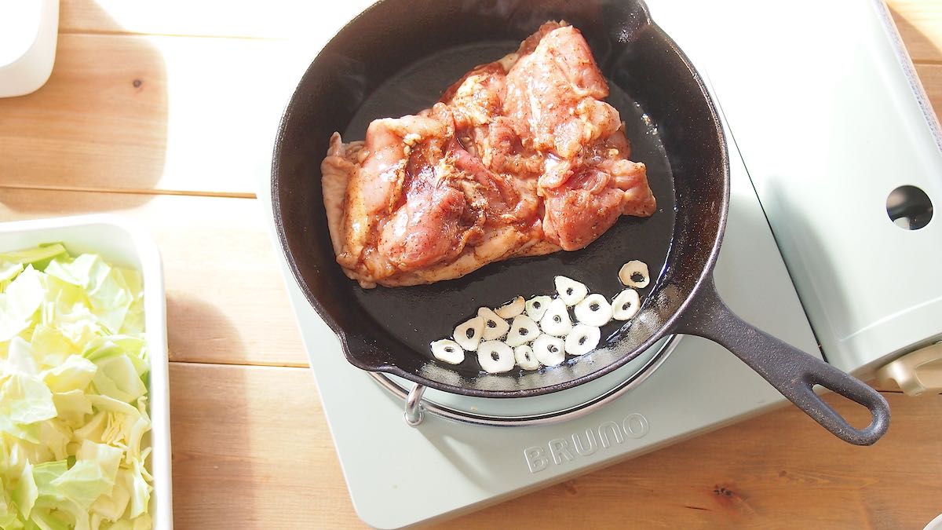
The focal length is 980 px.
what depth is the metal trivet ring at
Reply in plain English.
It's about 46.9 cm away.
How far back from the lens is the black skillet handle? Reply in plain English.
About 41.0 cm from the camera.
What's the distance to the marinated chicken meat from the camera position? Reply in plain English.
The marinated chicken meat sits about 49.4 cm away.
